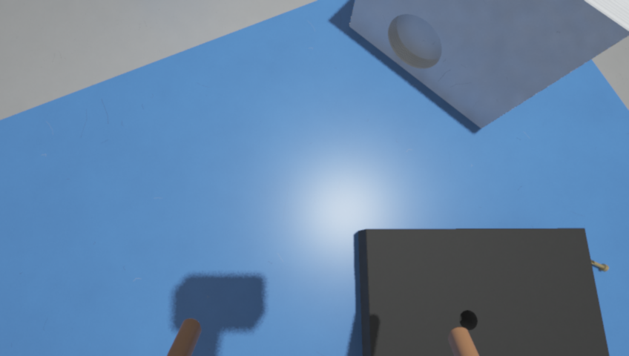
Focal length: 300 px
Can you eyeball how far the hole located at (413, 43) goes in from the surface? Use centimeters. 1.2
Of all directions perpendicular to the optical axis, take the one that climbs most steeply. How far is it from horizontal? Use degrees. 13
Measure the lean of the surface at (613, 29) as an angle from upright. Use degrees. 0
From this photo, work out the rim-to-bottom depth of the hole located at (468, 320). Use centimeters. 1.8
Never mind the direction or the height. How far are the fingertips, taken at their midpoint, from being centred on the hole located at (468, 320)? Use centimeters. 10.1
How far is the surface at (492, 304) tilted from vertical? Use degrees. 90
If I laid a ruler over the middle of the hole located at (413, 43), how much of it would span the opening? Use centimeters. 4.7
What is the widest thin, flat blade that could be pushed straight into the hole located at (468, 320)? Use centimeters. 1.2
